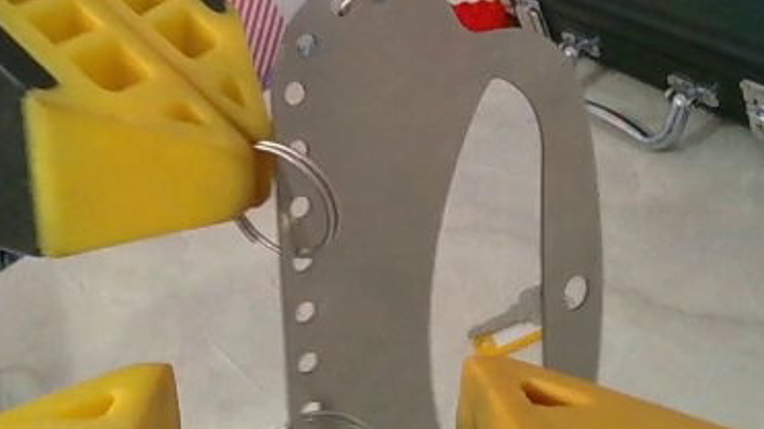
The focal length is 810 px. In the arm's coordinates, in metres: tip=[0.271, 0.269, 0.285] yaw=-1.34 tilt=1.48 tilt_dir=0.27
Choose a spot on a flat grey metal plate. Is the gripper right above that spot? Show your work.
Flat grey metal plate: pixel (323, 109)
Where the gripper would land: below the image
Gap right in the image ~ 0.003 m
Gap up in the image ~ 0.061 m
Image right, in the arm's axes = (cos(yaw), sin(yaw)) = (cos(-1.34), sin(-1.34)) = (0.229, -0.973)
Image up, in the arm's axes = (-sin(yaw), cos(yaw)) = (0.973, 0.229)
Move = gap right * image right + gap up * image up = 0.003 * (0.229, -0.973) + 0.061 * (0.973, 0.229) = (0.060, 0.011) m
Target = tip + move = (0.271, 0.269) + (0.060, 0.011) = (0.331, 0.280) m
Length of the move = sqrt(0.060**2 + 0.011**2) = 0.061 m
Lined up (within 0.02 m)? 0.061 >= 0.02, so no
